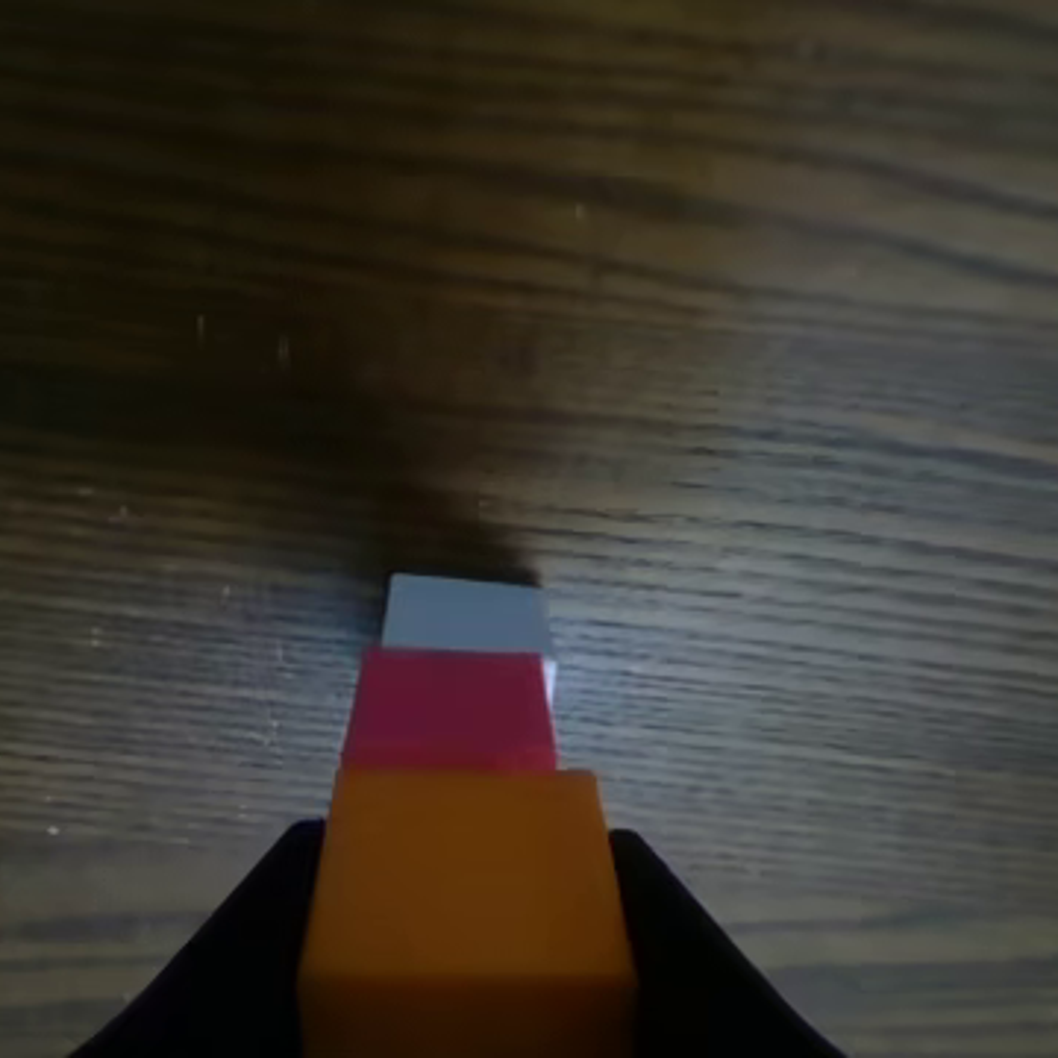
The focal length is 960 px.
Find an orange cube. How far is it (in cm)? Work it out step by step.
Position in the image: (462, 941)
Opposite edges: (312, 913), (621, 913)
Apparent size = 621 − 312 = 309 px
Physical size ≈ 2.4 cm
Depth = focal length × physical size ÷ apparent size = 960 × 2.4 ÷ 309 = 7.5 cm
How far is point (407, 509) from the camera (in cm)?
15.8
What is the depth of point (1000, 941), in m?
0.19
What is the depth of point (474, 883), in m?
0.08
